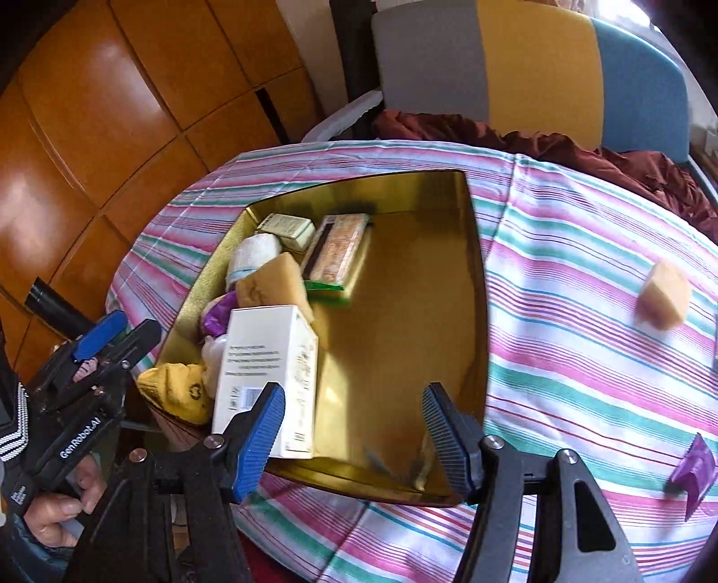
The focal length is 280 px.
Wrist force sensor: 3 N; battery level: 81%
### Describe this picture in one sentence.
A gripper with blue pads reaches over a gold-coloured bin holding a white box and other small items, set on a table with a striped cloth.

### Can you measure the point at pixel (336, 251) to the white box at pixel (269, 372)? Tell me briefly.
Just about 148 millimetres.

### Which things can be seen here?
A gold-coloured bin, a white box, a yellow cloth item, small packets, a tan block, a purple wrapped item, a striped tablecloth, a chair and black grippers.

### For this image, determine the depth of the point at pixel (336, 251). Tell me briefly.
It's about 263 millimetres away.

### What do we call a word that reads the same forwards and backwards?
It is called a palindrome.

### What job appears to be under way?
Small items seem to be being sorted into or out of a bin using hand-held grippers.

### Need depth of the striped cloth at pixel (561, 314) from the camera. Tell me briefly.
177 millimetres.

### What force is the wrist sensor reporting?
3 N

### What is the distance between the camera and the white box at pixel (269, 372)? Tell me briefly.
I'd say 153 millimetres.

